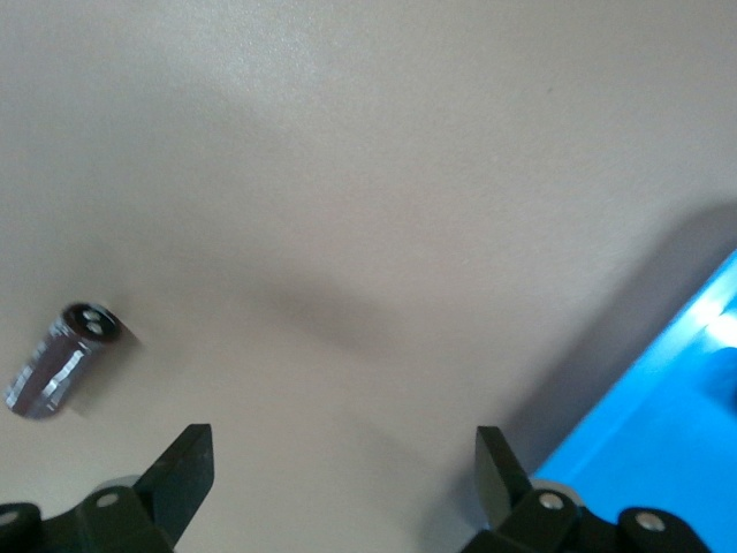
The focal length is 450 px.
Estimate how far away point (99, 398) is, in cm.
25.6
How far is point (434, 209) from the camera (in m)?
0.223
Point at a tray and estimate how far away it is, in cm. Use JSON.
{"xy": [679, 392], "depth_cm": 22.9}
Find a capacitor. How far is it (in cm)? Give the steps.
Position in the image: (63, 357)
Edges: (15, 412), (105, 309)
Size in the image = sqrt((105 - 15)**2 + (412 - 309)**2) = 137 px
Physical size ~ 6.9 cm
Distance = focal length * physical size / size in the image = 450 * 6.9 / 137 = 22.7 cm
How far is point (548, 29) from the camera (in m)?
0.205
